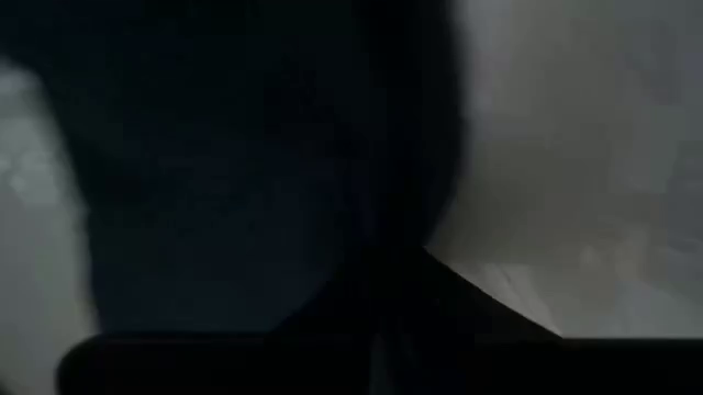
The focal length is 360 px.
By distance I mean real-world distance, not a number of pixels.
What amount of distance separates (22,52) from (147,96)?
0.257 ft

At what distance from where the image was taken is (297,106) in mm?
117

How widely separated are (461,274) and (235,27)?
10.8cm

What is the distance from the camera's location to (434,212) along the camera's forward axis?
10.8 centimetres

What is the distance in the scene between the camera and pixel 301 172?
12.5cm

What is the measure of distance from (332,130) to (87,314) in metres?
0.221

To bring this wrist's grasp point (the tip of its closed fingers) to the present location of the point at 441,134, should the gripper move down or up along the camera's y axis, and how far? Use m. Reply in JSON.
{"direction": "up", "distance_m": 0.037}

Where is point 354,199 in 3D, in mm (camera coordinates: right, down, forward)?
(0, 0, 119)

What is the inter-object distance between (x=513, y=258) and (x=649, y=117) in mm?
47

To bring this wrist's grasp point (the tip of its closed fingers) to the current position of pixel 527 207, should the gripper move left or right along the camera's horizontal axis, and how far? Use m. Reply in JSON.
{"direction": "right", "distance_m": 0.037}

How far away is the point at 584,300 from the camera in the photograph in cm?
9.9

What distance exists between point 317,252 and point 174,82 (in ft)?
0.278

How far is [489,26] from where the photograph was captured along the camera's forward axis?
86mm

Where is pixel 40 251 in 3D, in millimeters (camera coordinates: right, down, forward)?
(-199, 33, 225)

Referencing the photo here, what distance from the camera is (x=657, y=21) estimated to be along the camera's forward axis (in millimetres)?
75

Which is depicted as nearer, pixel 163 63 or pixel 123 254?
pixel 163 63

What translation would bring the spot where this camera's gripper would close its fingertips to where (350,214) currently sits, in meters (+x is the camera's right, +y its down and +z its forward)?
(-0.011, -0.014, 0.013)

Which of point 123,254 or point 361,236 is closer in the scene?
point 361,236

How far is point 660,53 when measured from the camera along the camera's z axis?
76mm

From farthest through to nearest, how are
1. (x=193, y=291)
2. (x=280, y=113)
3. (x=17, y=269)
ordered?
(x=17, y=269) > (x=193, y=291) > (x=280, y=113)

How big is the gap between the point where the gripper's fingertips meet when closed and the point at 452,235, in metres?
0.021

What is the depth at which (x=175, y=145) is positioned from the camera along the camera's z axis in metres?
0.147

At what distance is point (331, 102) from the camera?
112mm

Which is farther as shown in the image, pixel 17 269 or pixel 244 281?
pixel 17 269

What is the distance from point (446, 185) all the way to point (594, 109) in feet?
0.132

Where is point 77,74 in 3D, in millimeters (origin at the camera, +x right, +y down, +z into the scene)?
(-122, -55, 156)

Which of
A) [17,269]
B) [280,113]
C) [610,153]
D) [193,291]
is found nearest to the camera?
[610,153]
